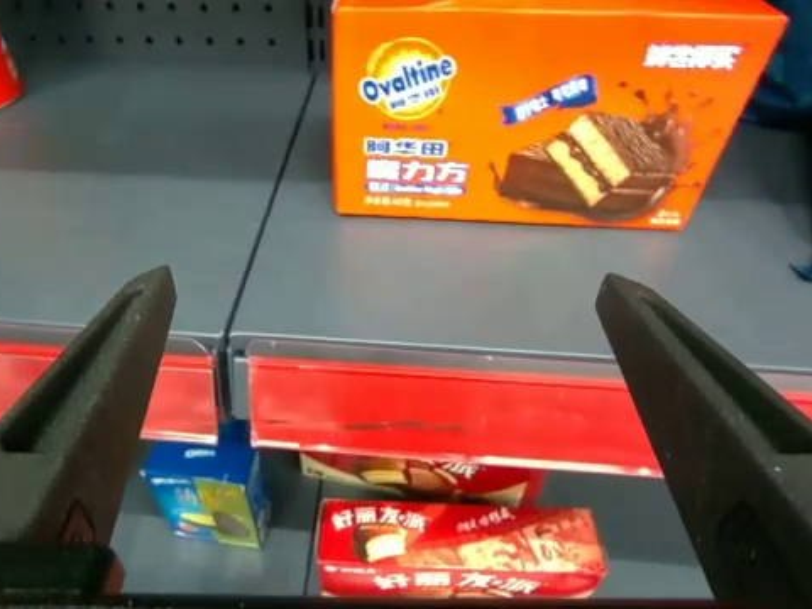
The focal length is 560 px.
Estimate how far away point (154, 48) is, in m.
0.44
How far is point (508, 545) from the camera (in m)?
0.46
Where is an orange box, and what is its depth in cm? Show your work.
Pixel: (535, 110)
Endpoints: (334, 115), (738, 115)
Apparent size = 738 − 334 = 404 px
Real size ≈ 16.8 cm
Depth = focal length × real size ÷ apparent size = 560 × 16.8 ÷ 404 = 23.3 cm
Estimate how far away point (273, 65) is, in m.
0.43
